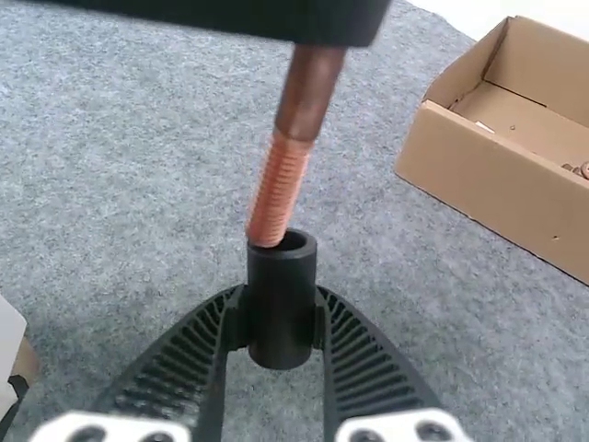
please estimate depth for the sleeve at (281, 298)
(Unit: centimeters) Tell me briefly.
Somewhere near 11.6cm.
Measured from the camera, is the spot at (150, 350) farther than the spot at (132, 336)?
no
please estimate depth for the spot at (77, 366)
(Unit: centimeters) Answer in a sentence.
It's 21.4cm away.
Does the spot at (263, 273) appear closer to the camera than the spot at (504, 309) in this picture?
yes
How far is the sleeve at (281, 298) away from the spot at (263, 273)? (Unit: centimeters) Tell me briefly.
Just about 0.9cm.
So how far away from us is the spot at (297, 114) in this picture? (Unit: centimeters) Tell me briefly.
Close to 9.0cm.
